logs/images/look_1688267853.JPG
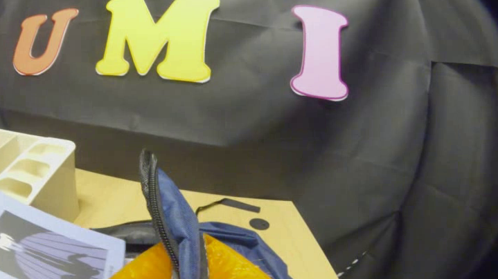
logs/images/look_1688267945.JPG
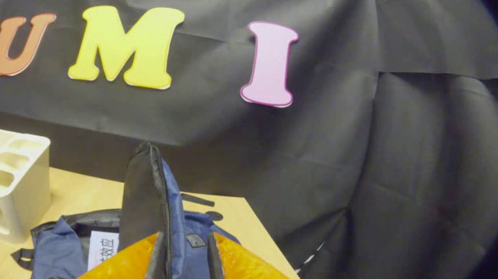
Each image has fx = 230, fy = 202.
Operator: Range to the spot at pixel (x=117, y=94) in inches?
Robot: That's 23.5 in.
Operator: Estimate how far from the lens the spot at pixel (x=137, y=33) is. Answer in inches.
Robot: Roughly 23.2 in from the viewpoint.
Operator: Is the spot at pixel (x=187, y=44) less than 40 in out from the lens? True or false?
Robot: True
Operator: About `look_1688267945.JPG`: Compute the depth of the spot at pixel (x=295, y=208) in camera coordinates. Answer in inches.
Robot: Depth: 30.5 in.
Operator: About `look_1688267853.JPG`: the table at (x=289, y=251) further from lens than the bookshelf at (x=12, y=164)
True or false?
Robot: True
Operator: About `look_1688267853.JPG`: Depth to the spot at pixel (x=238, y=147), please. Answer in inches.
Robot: 24.3 in.
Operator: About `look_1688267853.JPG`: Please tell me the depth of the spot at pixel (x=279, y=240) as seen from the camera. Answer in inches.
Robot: 19.6 in from the camera.
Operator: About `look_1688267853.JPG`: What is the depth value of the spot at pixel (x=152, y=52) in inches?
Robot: That's 22.1 in.
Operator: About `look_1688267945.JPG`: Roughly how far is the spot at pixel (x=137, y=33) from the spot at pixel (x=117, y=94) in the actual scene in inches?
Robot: It's about 9.5 in.
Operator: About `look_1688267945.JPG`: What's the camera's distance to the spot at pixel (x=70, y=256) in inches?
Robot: 9.4 in from the camera.
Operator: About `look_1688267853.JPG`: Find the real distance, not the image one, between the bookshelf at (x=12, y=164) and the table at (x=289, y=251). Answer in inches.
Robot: Estimated: 24.5 in.
